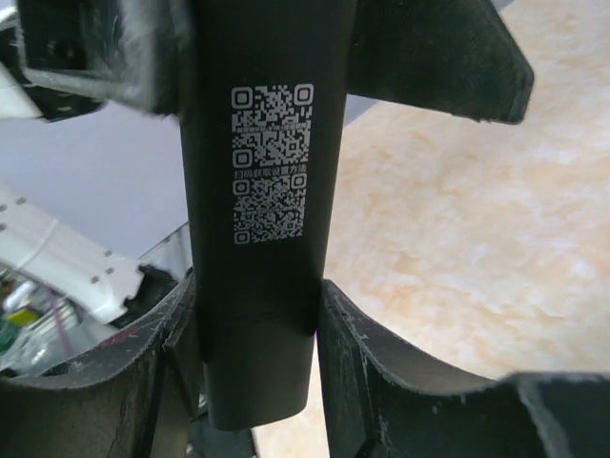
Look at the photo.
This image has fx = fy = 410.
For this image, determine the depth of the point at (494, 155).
Somewhere near 52.2 cm.
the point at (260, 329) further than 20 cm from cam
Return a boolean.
false
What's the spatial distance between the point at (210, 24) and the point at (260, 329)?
Close to 8.5 cm.
